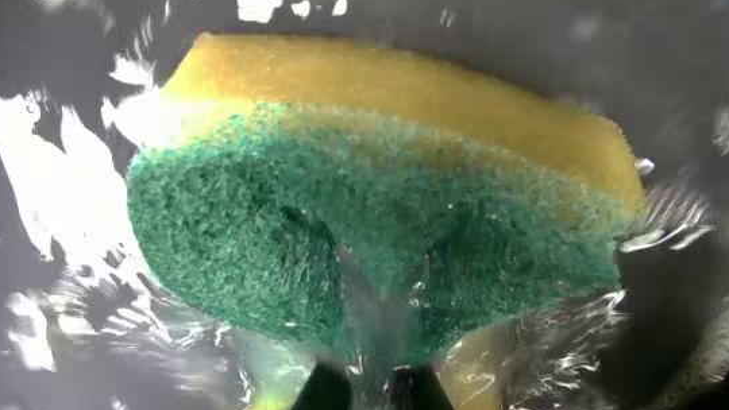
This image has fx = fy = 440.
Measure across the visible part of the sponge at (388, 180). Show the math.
Physical span ~ 5.7 cm
Endpoints: (330, 351), (431, 58)
Span in pixels = sqrt((431 - 330)**2 + (351 - 58)**2) = 310 px
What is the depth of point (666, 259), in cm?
9.4
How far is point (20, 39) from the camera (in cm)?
7.8
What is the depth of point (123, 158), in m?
0.087
